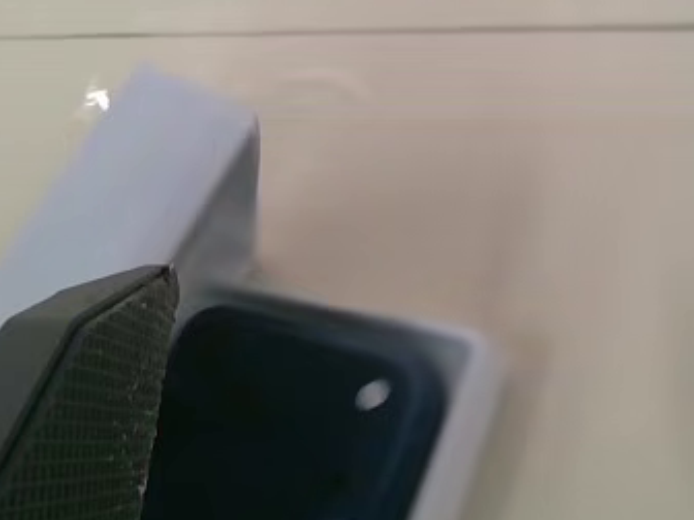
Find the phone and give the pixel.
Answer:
(261, 465)

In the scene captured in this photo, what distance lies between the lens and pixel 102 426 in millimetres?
77

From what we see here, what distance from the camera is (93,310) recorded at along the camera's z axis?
0.080 metres

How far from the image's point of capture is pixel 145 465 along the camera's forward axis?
0.296 ft

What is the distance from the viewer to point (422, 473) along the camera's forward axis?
0.159 metres

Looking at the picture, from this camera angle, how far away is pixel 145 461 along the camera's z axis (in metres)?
0.090

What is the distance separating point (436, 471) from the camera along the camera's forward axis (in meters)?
0.159

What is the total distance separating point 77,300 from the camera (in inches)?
3.30
